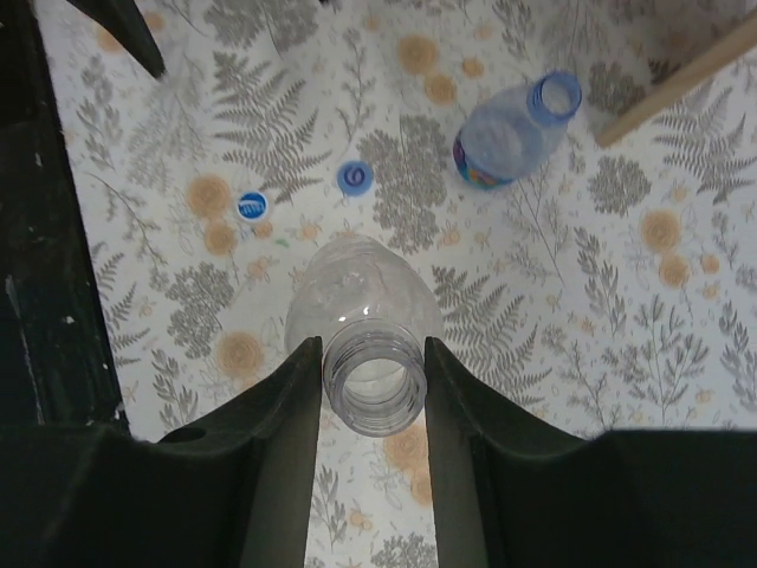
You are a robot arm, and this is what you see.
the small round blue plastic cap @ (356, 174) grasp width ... 32 mm
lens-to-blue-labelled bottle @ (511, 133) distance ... 315 mm
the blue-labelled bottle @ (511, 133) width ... 62 mm
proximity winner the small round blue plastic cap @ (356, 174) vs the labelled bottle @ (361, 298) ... the labelled bottle
